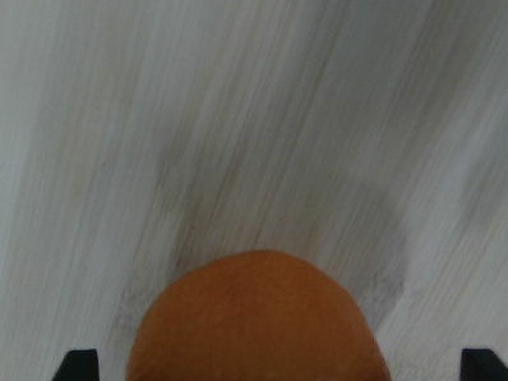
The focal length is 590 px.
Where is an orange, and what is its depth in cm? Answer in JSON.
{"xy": [257, 361], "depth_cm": 13.4}
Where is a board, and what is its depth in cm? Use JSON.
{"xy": [135, 64], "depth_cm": 16.4}
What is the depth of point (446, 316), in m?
0.201
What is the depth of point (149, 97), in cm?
16.7
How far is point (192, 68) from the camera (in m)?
0.165
